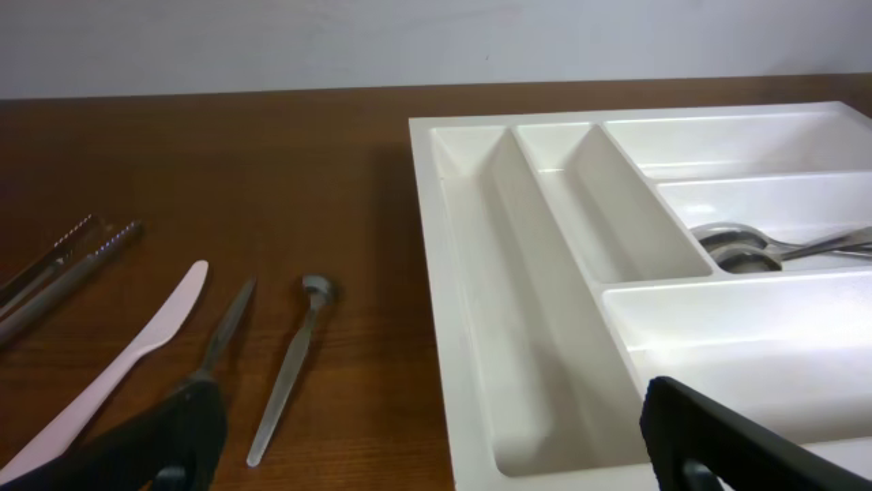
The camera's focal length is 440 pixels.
1. Where does the spoon located at [715, 233] sit, left or right, with respect to the gripper?
right
2. By how much should the gripper move forward to bring its tips level with the spoon located at [715, 233], in millimeters?
249 mm
